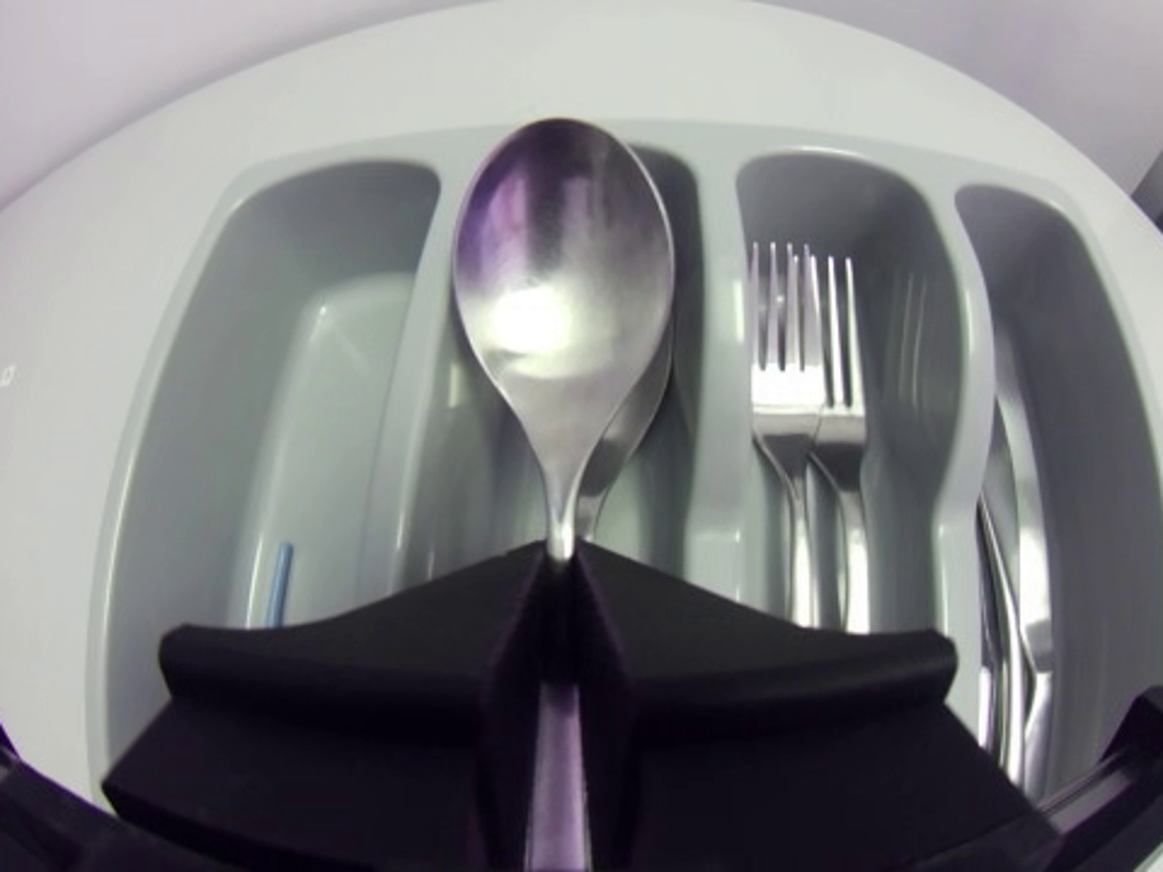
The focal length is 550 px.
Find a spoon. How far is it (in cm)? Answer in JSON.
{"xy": [565, 250], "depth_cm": 10.3}
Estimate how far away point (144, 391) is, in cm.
11.8
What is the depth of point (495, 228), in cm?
10.3
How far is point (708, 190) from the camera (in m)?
0.121
